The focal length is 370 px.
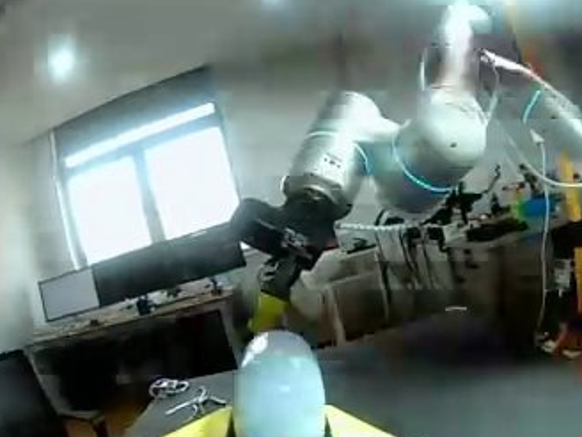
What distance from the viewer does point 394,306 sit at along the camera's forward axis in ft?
8.082

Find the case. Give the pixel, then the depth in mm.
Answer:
(279, 395), 88 mm

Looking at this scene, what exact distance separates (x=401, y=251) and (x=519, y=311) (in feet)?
3.604

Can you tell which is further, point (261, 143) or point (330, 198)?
point (261, 143)

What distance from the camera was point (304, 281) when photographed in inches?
55.12

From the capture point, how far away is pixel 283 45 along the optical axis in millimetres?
2876

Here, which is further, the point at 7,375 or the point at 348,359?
the point at 7,375

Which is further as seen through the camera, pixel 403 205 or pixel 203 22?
pixel 203 22

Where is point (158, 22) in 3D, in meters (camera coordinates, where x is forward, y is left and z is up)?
(2.141, 0.851, 1.338)

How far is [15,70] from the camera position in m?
1.885

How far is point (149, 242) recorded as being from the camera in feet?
9.654

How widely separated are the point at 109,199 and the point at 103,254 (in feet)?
1.572

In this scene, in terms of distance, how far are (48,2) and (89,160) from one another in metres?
1.680

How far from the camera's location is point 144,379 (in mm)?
2460

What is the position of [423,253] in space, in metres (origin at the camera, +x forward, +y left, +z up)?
(2.144, -0.795, -0.193)

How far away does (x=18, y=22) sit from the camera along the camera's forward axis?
1524 mm

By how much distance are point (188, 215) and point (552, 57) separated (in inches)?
143.47

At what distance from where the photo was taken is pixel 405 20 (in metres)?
2.820
